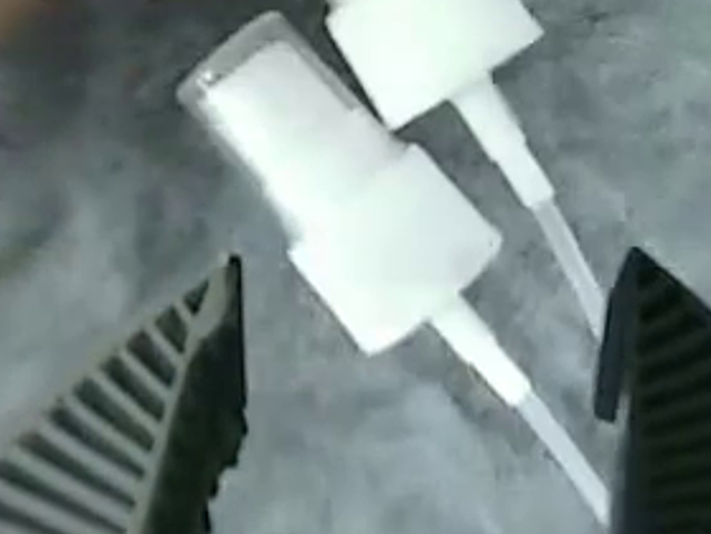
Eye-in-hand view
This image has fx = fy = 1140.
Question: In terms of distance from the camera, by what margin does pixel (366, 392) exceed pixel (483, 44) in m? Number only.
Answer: 0.022

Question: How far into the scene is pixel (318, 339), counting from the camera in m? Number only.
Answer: 0.164

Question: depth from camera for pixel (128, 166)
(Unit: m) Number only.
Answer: 0.160

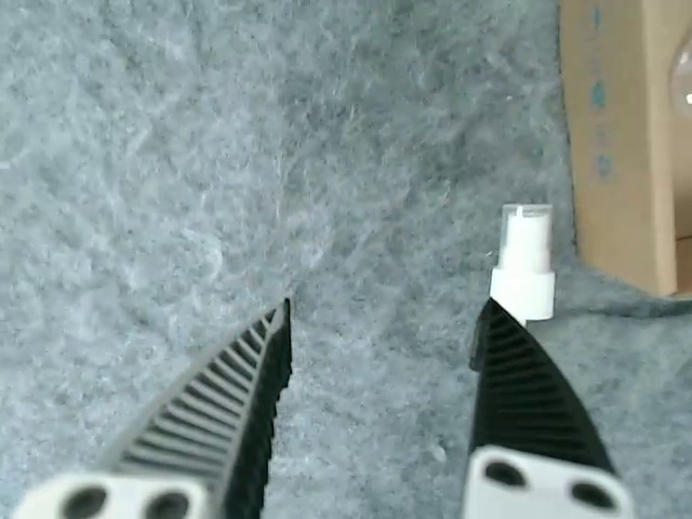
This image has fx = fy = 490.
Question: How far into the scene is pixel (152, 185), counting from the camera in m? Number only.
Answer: 0.192

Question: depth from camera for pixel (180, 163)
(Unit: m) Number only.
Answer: 0.191

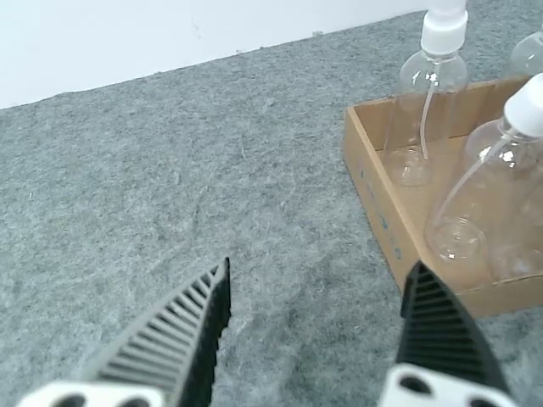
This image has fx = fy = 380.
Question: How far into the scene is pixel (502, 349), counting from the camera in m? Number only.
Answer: 0.214

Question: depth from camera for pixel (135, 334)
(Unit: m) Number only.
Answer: 0.090

